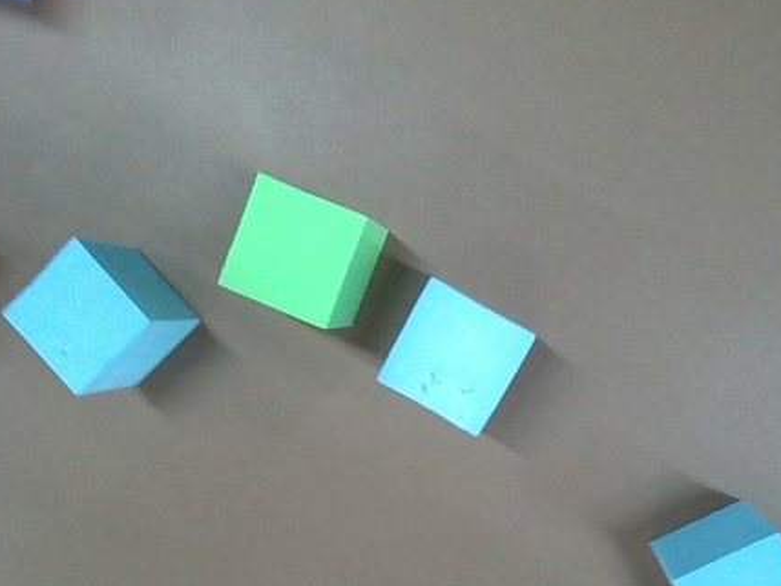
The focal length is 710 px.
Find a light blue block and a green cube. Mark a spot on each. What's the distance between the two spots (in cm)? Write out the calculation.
Light blue block: at (457, 355), depth ≈ 35.7 cm
Green cube: at (303, 258), depth ≈ 35.5 cm
Gap in the image plane ≈ 9.1 cm
Depth gap = 35.7 − 35.5 = 0.2 cm
Distance = √(gap in the image plane² + depth gap²) = √(9.1² + 0.2²) = 9.1 cm
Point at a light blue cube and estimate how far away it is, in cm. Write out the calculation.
Location: (101, 314)
Opposite edges: (47, 262), (153, 368)
Size in the image = √((153 − 47)² + (368 − 262)²) = 150 px
True size ≈ 8.1 cm
Distance from the camera = focal length × true size / size in the image = 710 × 8.1 / 150 = 38.3 cm
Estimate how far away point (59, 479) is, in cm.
44.8
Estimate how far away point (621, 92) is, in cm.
39.1
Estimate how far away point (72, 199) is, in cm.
42.4
